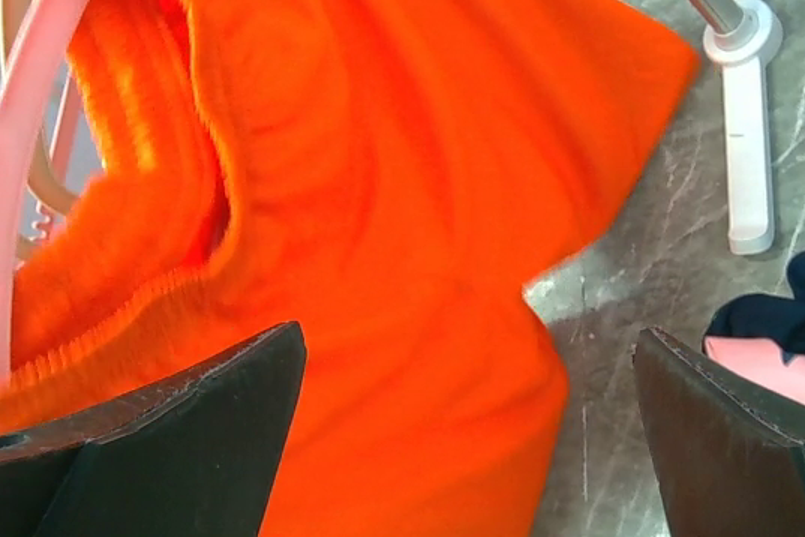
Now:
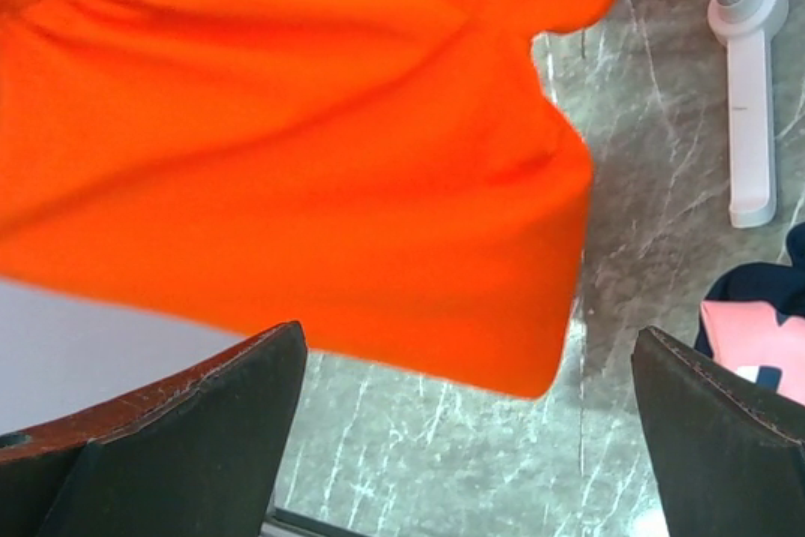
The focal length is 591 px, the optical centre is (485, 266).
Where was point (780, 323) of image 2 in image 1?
[785, 362]
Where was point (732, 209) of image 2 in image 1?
[731, 235]
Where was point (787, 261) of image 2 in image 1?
[788, 292]
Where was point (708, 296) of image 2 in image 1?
[711, 328]
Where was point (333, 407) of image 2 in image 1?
hidden
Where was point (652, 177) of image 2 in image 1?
[651, 202]
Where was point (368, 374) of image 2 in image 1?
hidden
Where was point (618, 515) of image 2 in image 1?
out of view
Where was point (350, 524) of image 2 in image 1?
out of view
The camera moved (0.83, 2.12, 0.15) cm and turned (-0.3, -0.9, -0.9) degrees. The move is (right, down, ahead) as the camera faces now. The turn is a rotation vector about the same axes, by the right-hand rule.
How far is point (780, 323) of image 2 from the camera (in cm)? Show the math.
Same point in image 1: (785, 362)
Lens distortion: small
Without the rotation = (785, 362) rotated by (0.3, 0.9, 0.9) degrees = (795, 364)
Parallax in y = 364 − 323 = 41 px
Pixels from centre = 364 − 266 = 98 px
Depth = (focal length × move down − pixels from centre × move ahead) / parallax = (591 × 2.12 − 98 × 0.15) / 41 = (1252.92 − 14.7) / 41 = 1238.22 / 41 = 30.2 cm
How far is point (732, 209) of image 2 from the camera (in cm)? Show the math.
Same point in image 1: (731, 235)
Lens distortion: small
Without the rotation = (731, 235) rotated by (0.3, 0.9, 0.9) degrees = (743, 236)
Parallax in y = 236 − 209 = 27 px
Pixels from centre = 236 − 266 = -30 px
Depth = (focal length × move down − pixels from centre × move ahead) / parallax = (591 × 2.12 − (-30) × 0.15) / 27 = (1252.92 − (-4.5)) / 27 = 1257.42 / 27 = 46.6 cm
